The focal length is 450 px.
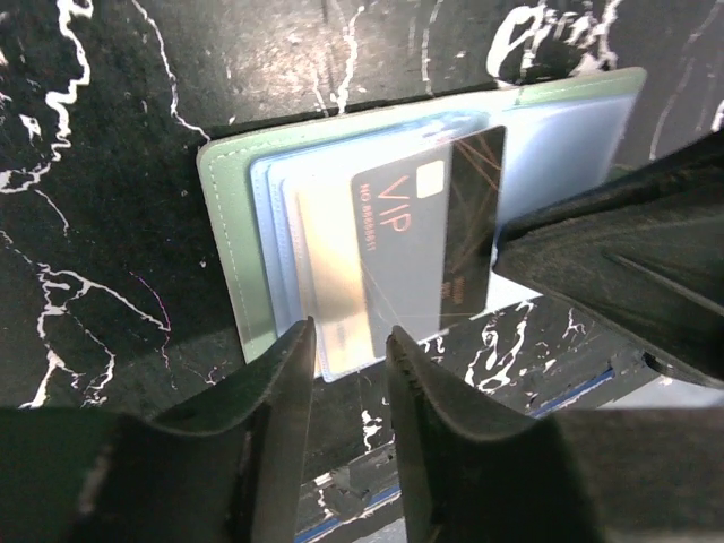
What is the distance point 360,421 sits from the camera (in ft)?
0.750

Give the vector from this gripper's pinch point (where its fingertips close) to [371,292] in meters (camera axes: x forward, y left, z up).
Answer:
(0.007, -0.008, 0.013)

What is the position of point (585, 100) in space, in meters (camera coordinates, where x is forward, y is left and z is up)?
(0.152, -0.080, 0.060)

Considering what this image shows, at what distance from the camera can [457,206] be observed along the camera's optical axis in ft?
0.489

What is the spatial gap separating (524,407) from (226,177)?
0.945 ft

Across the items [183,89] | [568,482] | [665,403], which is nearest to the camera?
[568,482]

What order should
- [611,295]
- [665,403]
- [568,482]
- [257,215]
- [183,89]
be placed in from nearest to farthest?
[568,482], [183,89], [257,215], [611,295], [665,403]

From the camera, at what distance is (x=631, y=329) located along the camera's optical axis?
0.483ft

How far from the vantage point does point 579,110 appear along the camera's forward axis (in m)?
0.151

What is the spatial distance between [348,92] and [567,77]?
8.4cm

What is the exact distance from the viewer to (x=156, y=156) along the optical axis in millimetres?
109

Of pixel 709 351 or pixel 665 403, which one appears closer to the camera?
pixel 709 351

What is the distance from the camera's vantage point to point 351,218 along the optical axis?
0.436 feet

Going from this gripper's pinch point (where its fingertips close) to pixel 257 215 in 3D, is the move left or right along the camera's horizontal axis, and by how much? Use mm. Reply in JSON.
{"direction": "left", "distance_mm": 25}

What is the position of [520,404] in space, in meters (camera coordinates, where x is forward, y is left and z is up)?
(0.316, -0.120, -0.093)

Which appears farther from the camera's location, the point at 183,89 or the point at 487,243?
the point at 487,243

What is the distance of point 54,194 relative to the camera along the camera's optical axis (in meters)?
0.104

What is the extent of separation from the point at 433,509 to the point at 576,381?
321 millimetres

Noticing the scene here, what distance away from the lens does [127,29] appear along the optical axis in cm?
9.2

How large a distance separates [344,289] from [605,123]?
0.113 metres

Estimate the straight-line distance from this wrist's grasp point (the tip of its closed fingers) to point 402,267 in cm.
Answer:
2.9

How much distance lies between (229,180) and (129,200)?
0.026m

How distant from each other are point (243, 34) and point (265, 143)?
26 millimetres

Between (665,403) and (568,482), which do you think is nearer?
(568,482)

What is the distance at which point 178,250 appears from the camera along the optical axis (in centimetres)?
12.7

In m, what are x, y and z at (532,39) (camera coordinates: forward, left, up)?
(0.137, -0.056, 0.073)

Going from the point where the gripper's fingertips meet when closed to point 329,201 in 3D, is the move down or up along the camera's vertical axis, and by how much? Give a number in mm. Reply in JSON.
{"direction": "up", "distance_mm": 40}
